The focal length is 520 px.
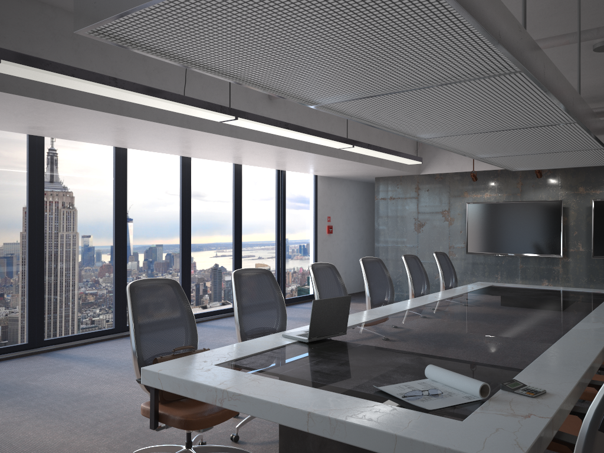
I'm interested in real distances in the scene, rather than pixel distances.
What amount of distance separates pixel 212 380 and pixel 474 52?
200 cm

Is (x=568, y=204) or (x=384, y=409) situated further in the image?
(x=568, y=204)

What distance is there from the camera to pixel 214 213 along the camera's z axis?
856 cm

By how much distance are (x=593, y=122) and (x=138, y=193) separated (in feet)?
18.4

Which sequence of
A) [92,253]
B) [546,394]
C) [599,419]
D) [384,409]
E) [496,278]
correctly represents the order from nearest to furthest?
[599,419] < [384,409] < [546,394] < [92,253] < [496,278]

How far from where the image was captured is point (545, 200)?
8.84m

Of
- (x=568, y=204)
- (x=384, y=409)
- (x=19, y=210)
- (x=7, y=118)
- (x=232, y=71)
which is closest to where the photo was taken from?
(x=384, y=409)

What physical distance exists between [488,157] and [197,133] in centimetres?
332

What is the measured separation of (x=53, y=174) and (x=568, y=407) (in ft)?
19.8

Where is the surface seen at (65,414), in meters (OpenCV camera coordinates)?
(-1.89, 1.50, 4.17)

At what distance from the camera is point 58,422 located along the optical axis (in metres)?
4.01

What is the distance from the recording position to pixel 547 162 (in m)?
6.57

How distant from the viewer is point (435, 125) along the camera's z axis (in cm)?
419

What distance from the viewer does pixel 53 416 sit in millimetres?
4130

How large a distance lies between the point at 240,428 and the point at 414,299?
235cm

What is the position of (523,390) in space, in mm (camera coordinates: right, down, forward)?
(993, 736, 2344)

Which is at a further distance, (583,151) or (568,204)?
(568,204)

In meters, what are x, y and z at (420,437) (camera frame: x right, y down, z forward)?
(0.42, 0.75, 1.85)

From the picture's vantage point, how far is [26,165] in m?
6.14

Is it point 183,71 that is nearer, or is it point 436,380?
point 436,380

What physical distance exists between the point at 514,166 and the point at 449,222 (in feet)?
10.1

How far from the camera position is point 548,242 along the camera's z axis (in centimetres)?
881

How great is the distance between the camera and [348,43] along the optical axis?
2330mm
